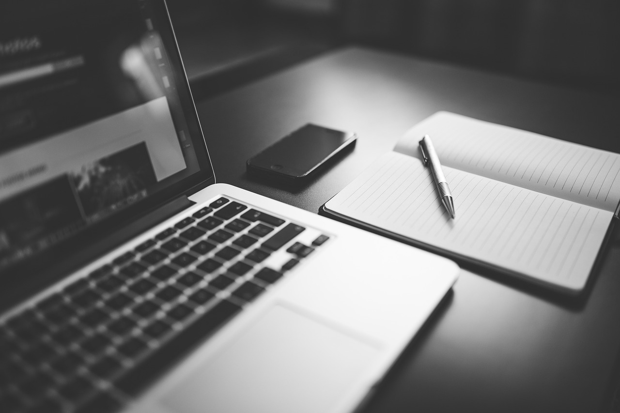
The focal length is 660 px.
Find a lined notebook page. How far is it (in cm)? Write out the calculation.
Location: (476, 219)
Endpoints: (348, 187), (598, 249)
Size in pixels = √((598 - 348)² + (249 - 187)²) = 258 px
Actual size ≈ 19.0 cm
Distance = focal length × actual size / size in pixels = 660 × 19.0 / 258 = 48.6 cm
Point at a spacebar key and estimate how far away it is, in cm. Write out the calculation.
Location: (174, 349)
Endpoints: (121, 390), (235, 304)
Size in pixels = √((235 - 121)² + (390 - 304)²) = 143 px
Actual size ≈ 8.1 cm
Distance = focal length × actual size / size in pixels = 660 × 8.1 / 143 = 37.4 cm
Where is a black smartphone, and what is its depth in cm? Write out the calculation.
Location: (301, 152)
Endpoints: (248, 170), (354, 133)
Size in pixels = √((354 - 248)² + (170 - 133)²) = 112 px
Actual size ≈ 9.7 cm
Distance = focal length × actual size / size in pixels = 660 × 9.7 / 112 = 57.2 cm
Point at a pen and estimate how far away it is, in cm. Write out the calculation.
Location: (437, 174)
Endpoints: (424, 135), (454, 217)
Size in pixels = √((454 - 424)² + (217 - 135)²) = 87 px
Actual size ≈ 7.1 cm
Distance = focal length × actual size / size in pixels = 660 × 7.1 / 87 = 53.9 cm
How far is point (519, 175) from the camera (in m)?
0.54
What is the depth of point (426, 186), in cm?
52.8
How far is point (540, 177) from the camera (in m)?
0.54
